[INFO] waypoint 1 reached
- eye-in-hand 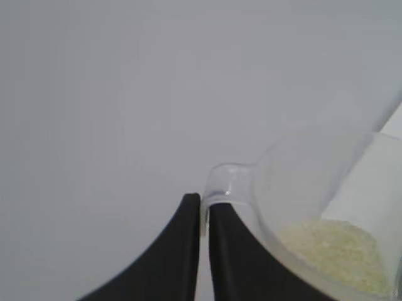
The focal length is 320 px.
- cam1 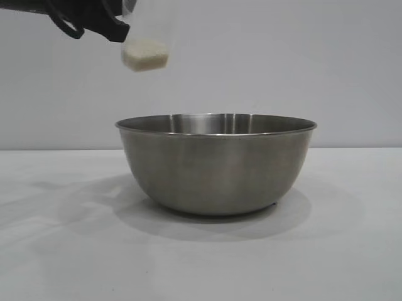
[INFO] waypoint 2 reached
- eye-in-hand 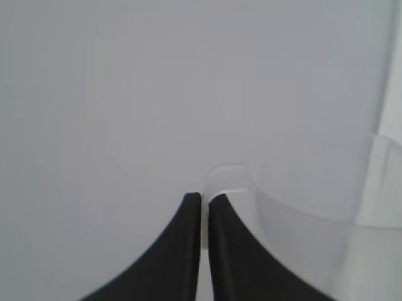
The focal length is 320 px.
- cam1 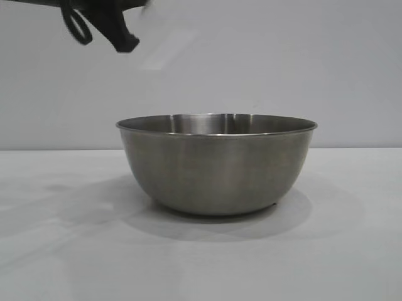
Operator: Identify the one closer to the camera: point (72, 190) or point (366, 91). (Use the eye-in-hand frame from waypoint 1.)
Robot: Point (72, 190).
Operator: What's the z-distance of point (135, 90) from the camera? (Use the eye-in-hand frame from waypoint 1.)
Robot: 20.1 inches.
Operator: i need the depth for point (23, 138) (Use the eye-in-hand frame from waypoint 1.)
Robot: 18.9 inches.
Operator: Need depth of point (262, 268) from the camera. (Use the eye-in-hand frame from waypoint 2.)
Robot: 2.9 inches.
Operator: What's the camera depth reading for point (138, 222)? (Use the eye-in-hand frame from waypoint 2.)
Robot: 18.9 inches.
